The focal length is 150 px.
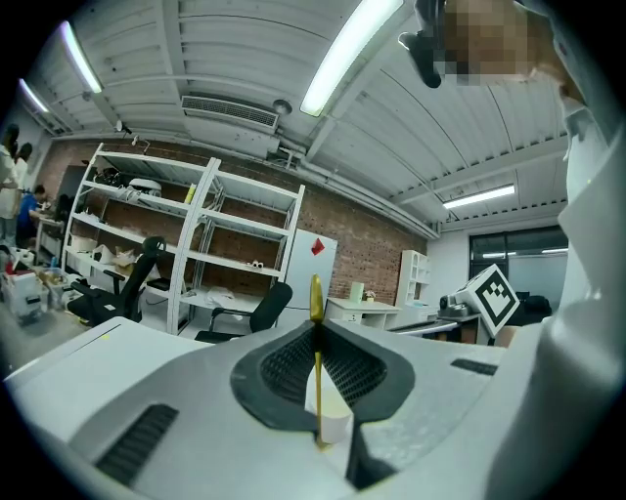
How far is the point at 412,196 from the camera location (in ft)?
7.814

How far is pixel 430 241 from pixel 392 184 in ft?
7.893

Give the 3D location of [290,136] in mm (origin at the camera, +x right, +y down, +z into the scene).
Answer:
(-342, -1662, 1871)

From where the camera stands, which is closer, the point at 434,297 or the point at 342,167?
the point at 342,167

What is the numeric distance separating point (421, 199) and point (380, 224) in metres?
1.027

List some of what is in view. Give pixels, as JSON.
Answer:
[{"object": "spoon", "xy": [316, 293]}]

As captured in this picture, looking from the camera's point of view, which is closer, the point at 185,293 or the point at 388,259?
the point at 185,293

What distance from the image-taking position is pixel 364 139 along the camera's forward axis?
169.0cm

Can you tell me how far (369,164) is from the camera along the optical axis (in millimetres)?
2153

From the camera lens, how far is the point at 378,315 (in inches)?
86.79

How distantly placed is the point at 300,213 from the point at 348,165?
3.842 ft

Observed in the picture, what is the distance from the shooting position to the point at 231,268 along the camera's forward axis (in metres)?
1.838

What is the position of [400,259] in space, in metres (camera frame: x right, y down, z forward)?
(2.005, 0.258, 3.150)

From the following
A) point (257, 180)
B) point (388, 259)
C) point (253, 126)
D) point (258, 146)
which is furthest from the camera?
point (388, 259)

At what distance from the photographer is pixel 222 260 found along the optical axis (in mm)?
1271

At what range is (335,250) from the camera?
1748 millimetres

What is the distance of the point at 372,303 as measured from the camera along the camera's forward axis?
8.062 feet

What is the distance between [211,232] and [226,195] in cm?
55.5
